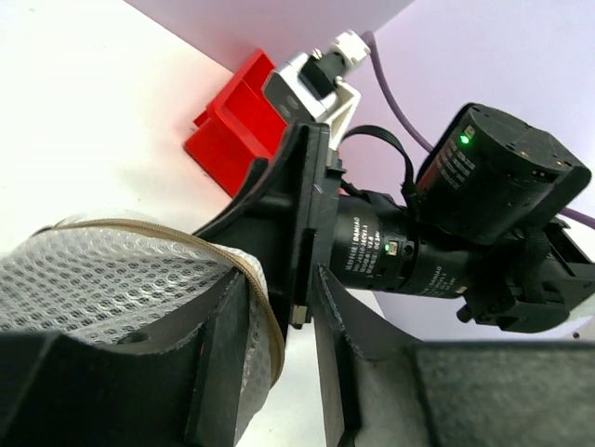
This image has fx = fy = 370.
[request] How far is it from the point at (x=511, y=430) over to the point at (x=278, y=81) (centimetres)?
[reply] 21
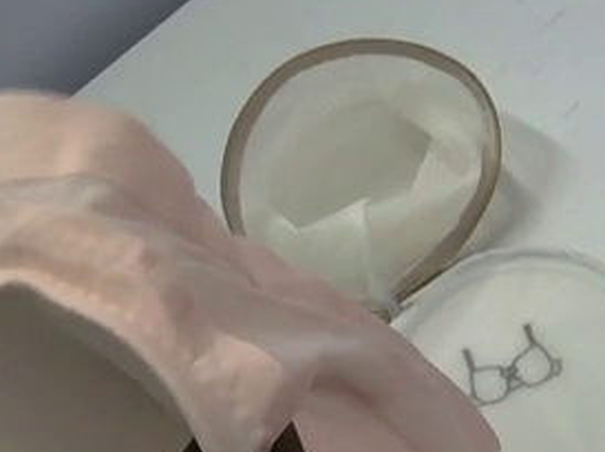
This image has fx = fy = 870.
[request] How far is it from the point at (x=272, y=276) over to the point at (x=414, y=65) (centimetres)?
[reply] 39
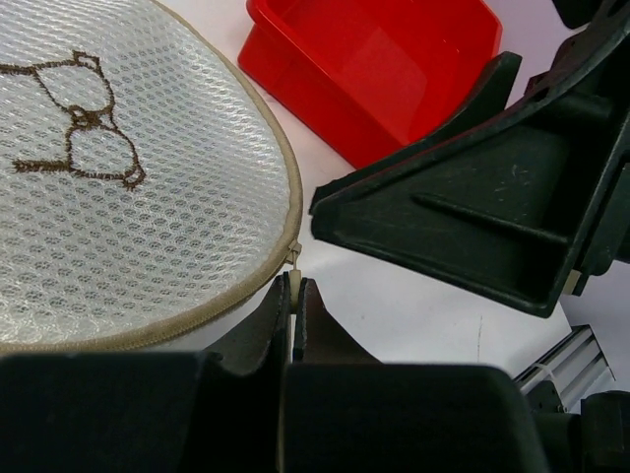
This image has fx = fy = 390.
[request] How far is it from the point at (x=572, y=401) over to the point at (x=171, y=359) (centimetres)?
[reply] 66
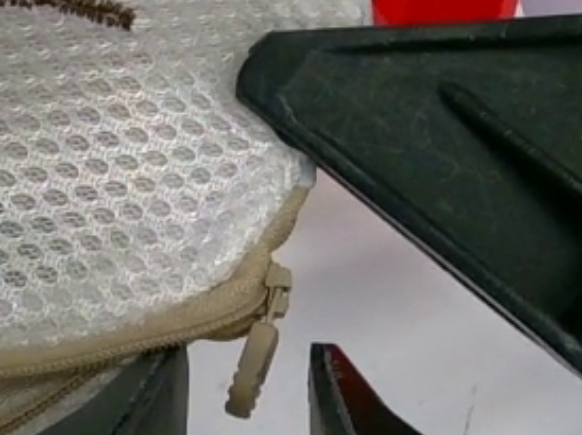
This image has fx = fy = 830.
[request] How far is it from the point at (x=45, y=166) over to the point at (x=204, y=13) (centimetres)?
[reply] 4
